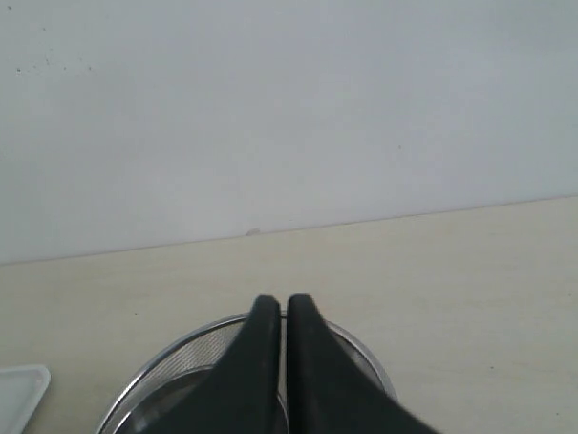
Where in the image can you see the white tray?
column 9, row 393
Work out how far point column 475, row 178 is from the camera's viewpoint. Measure in mm. Leave out the unit.
576
